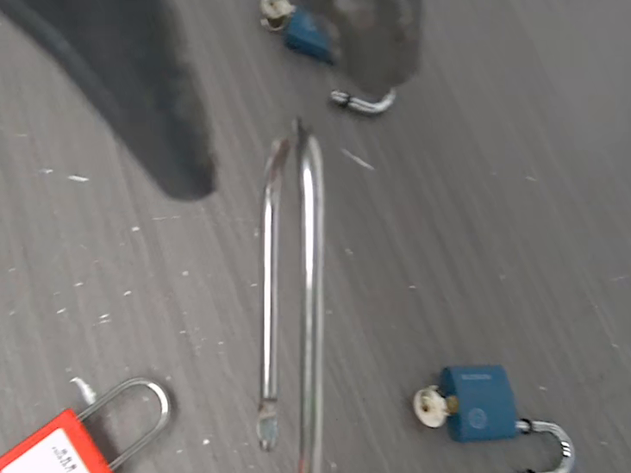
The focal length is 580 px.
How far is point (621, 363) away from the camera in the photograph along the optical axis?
1.291 feet

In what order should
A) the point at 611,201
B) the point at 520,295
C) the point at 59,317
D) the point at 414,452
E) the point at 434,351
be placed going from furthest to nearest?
the point at 611,201 → the point at 520,295 → the point at 434,351 → the point at 414,452 → the point at 59,317

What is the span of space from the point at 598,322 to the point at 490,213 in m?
0.093

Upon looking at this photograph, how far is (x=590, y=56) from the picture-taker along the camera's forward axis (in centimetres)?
50.1

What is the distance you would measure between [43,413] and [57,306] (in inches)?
2.05

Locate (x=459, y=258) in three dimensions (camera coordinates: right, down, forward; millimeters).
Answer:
(85, 15, 383)

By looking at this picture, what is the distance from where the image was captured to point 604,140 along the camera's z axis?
470 mm

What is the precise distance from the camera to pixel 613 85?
0.497 meters

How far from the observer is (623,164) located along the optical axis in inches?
18.34

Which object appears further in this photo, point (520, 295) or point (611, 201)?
point (611, 201)

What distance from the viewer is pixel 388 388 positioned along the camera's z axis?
0.331m

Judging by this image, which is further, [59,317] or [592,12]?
[592,12]

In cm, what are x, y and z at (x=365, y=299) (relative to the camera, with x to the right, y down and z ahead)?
(2.5, 3.6, 34.8)

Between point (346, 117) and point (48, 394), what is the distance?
0.246 m

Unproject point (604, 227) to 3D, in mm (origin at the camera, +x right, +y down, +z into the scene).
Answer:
(191, -3, 435)

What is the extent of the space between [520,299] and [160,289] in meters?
0.224

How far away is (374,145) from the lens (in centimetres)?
39.6

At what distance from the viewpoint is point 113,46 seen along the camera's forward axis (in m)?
0.079

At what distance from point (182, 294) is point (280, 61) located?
170mm

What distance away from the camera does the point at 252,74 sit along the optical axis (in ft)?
1.261

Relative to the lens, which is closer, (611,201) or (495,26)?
(611,201)

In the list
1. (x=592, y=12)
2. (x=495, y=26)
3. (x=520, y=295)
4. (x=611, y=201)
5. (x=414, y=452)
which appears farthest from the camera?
(x=592, y=12)

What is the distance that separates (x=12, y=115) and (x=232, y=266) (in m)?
0.151
